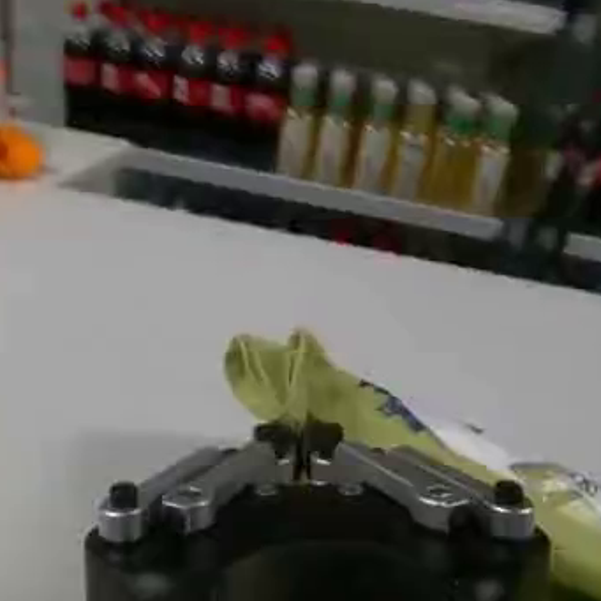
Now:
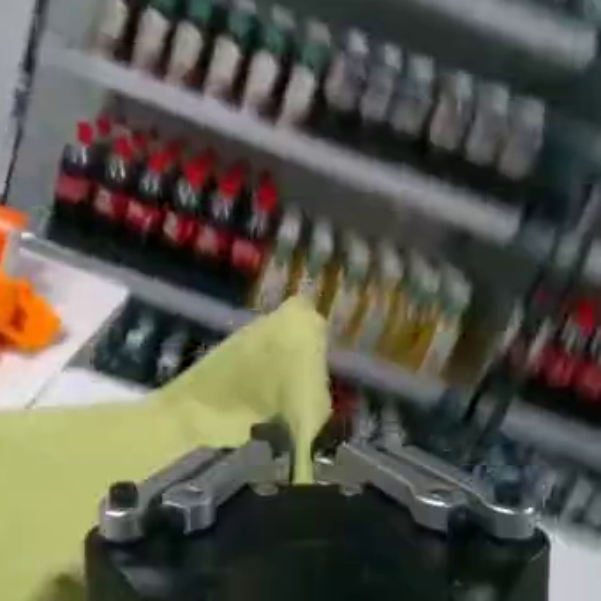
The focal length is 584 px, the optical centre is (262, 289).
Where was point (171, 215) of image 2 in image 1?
[180, 83]
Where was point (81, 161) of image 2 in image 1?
[84, 42]
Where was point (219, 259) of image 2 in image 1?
[235, 120]
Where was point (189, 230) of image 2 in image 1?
[200, 94]
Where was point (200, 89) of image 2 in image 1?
out of view
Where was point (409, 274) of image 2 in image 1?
[444, 104]
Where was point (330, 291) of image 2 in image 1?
[359, 136]
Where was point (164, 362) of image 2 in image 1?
hidden
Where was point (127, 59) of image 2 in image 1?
out of view
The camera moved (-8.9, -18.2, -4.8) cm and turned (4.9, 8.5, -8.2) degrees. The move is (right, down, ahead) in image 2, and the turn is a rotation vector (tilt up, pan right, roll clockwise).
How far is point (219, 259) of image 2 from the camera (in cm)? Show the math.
Same point in image 1: (235, 120)
Lens distortion: small
Without the rotation = (235, 120) rotated by (-4.9, -8.5, 8.2) degrees = (170, 163)
Parallax in y = 163 - 259 = -96 px
Pixels from centre = 163 - 289 = -126 px
Depth = (focal length * move down - pixels from centre * move ahead) / parallax = (584 * (-18.2) - (-126) * (-4.8)) / (-96) = (-10628.8 - 604.8) / (-96) = -11233.6 / (-96) = 117.0 cm
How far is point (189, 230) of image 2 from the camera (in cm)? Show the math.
Same point in image 1: (200, 94)
Lens distortion: small
Without the rotation = (200, 94) rotated by (-4.9, -8.5, 8.2) degrees = (139, 131)
Parallax in y = 131 - 230 = -99 px
Pixels from centre = 131 - 289 = -158 px
Depth = (focal length * move down - pixels from centre * move ahead) / parallax = (584 * (-18.2) - (-158) * (-4.8)) / (-99) = (-10628.8 - 758.4) / (-99) = -11387.2 / (-99) = 115.0 cm
